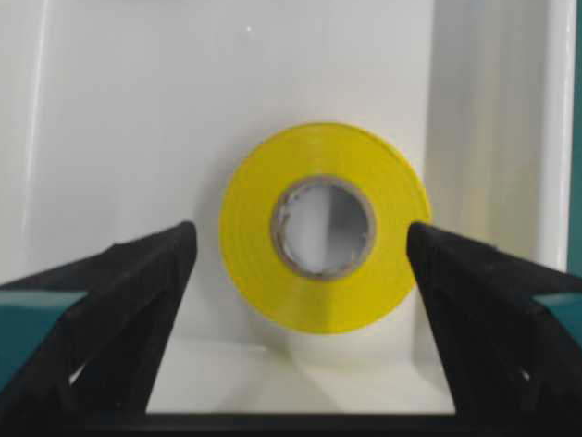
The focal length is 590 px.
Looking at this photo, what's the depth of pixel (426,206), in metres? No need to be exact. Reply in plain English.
Depth: 0.20 m.
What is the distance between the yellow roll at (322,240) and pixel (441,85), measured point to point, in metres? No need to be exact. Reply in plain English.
They're about 0.07 m apart.
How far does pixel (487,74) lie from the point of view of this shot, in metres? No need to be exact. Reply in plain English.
Roughly 0.21 m.
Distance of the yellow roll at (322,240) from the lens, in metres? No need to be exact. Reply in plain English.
0.22 m.
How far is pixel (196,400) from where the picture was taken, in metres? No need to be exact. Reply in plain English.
It's roughly 0.22 m from the lens.
